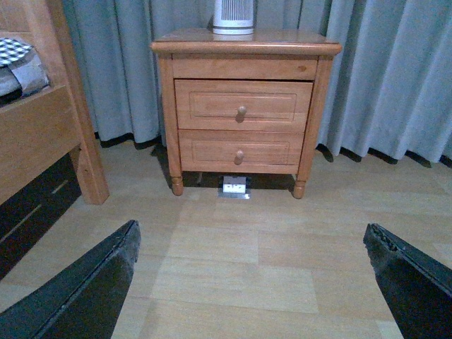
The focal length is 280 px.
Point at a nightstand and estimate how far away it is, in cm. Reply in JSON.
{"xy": [191, 45], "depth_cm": 69.3}
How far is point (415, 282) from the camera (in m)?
0.078
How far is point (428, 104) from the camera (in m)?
1.058
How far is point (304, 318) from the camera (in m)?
0.606
